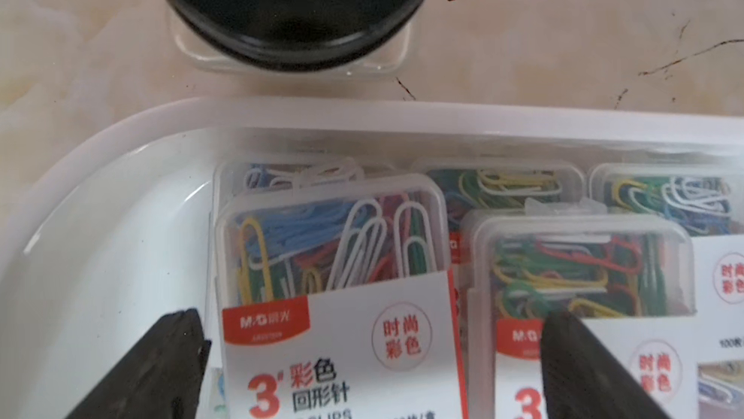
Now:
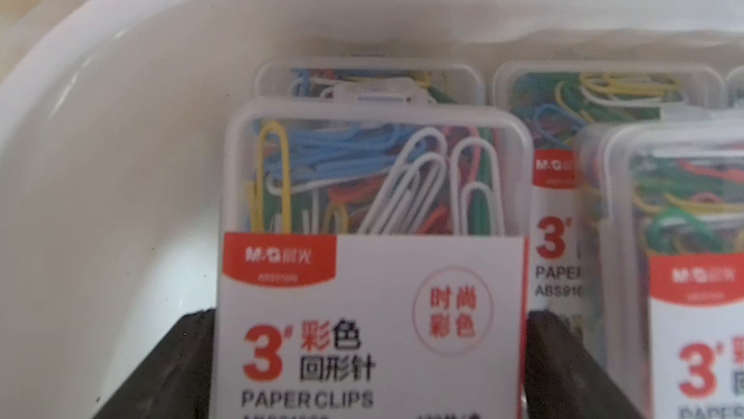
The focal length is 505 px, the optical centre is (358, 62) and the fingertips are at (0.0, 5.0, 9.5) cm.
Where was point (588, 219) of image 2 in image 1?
[465, 287]
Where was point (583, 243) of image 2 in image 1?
[462, 305]
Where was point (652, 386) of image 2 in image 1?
out of view
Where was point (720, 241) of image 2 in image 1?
[554, 308]
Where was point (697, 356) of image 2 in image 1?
[528, 398]
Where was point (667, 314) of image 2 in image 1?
[508, 365]
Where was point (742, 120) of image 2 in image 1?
[578, 217]
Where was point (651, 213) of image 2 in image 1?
[507, 285]
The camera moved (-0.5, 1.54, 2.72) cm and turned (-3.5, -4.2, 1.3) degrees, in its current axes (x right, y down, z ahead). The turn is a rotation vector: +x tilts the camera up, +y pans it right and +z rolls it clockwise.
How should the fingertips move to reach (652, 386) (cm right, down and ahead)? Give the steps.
In image 1: out of view, so can't triangulate
Estimated depth ≈ 8.1 cm
Right of the camera ≈ 4.7 cm
Down from the camera ≈ 4.9 cm
From the fingertips = (right, down, depth) − fingertips = (4.7, 4.9, 8.1) − (0.0, 5.0, 9.5) = (4.7, -0.1, -1.4) cm
Between the fingers? maybe
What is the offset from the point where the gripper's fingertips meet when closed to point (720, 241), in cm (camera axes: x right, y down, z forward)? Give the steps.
In image 1: (554, 308)
Lens distortion: small
Corrected for the turn = (554, 308) rotated by (3.5, 4.2, -1.3) degrees = (597, 273)
Shift in x = 597 − 720 = -123 px
Pixels from centre = 597 − 358 = 239 px
Depth = (focal length × move right − pixels from centre × move ahead) ÷ shift = (505 × (-0.5) − 239 × 2.72) ÷ (-123) = (-252.5 − 650.08) ÷ (-123) = -902.58 ÷ (-123) = 7.3 cm
Right of the camera ≈ 5.3 cm
Down from the camera ≈ 2.4 cm
From the fingertips = (right, down, depth) − fingertips = (5.3, 2.4, 7.3) − (0.0, 5.0, 9.5) = (5.3, -2.6, -2.2) cm
Between the fingers? no
